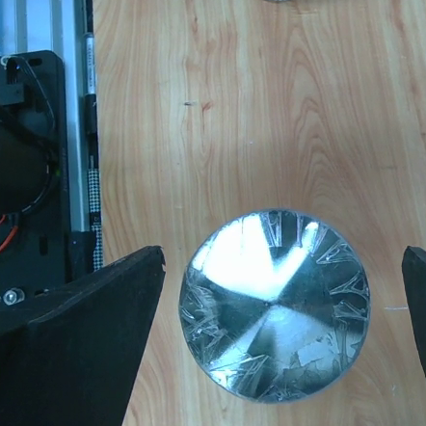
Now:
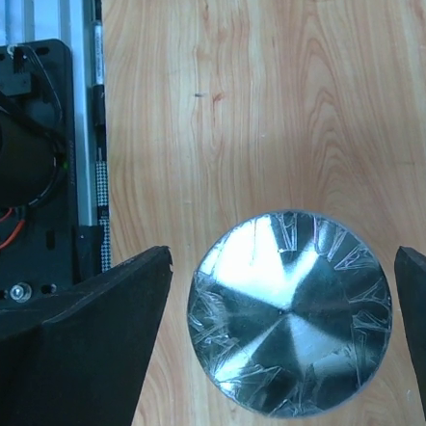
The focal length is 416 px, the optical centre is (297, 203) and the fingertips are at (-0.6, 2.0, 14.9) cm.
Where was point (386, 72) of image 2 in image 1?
[369, 81]
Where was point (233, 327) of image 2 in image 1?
[223, 318]
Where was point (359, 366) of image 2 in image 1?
[340, 353]
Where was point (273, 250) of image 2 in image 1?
[260, 246]
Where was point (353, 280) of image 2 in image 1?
[334, 273]
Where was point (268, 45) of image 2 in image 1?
[255, 56]
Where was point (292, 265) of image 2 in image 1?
[279, 260]
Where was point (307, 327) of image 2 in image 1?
[292, 317]
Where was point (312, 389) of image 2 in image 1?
[297, 375]
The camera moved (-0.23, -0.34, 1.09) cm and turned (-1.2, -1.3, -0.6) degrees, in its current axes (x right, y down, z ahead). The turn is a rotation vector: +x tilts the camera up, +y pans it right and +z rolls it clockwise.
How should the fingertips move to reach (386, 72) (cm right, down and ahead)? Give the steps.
Match in image 1: (369, 81)
Lens distortion: small
Without the rotation = (369, 81) rotated by (1.2, 1.3, 0.6) degrees = (381, 72)
Parallax in x = 381 - 386 = -5 px, too small to triangulate
Estimated depth: about 31.0 cm
Right of the camera = (x - centre x) * depth / focal length = (386 - 297) * 31.0 / 416 = 6.6 cm
Down from the camera = (y - centre y) * depth / focal length = (72 - 203) * 31.0 / 416 = -9.8 cm
Offset = (right, down, depth) - fingertips = (6.6, -9.8, 31.0) - (-0.6, 2.0, 14.9) = (7.2, -11.8, 16.1) cm
Between the fingers? no
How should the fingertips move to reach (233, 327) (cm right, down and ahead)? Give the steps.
Match in image 1: (223, 318)
Lens distortion: small
Without the rotation = (223, 318) rotated by (1.2, 1.3, 0.6) degrees = (232, 308)
Parallax in y = 308 - 327 = -19 px
Pixels from centre = 308 - 203 = 105 px
Depth = (focal length * move down - pixels from centre * move ahead) / parallax = (416 * (-0.34) - 105 * 1.09) / (-19) = (-141.44 - 114.45) / (-19) = -255.89 / (-19) = 13.5 cm
Right of the camera = (x - centre x) * depth / focal length = (233 - 297) * 13.5 / 416 = -2.1 cm
Down from the camera = (y - centre y) * depth / focal length = (327 - 203) * 13.5 / 416 = 4.0 cm
Offset = (right, down, depth) - fingertips = (-2.1, 4.0, 13.5) - (-0.6, 2.0, 14.9) = (-1.5, 2.0, -1.4) cm
Between the fingers? maybe
